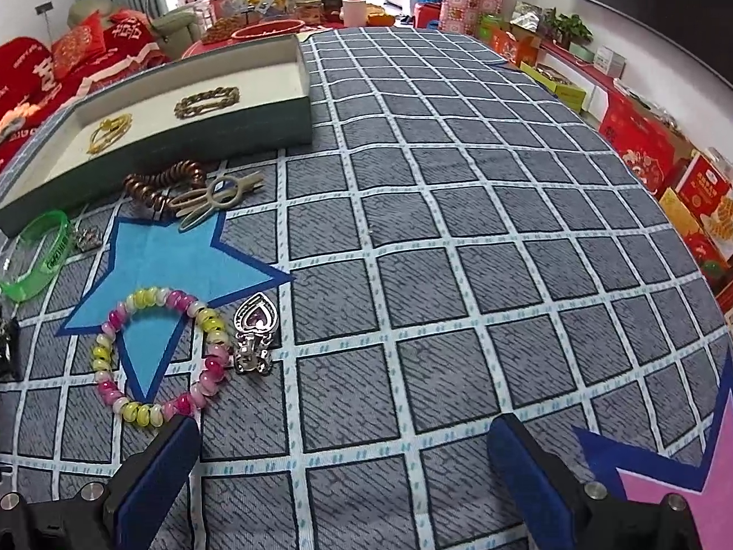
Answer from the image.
What does the silver heart-shaped clip measure across?
My estimate is 1.7 cm.
What's the camera depth reading for the silver heart-shaped clip?
Depth: 13.2 cm.
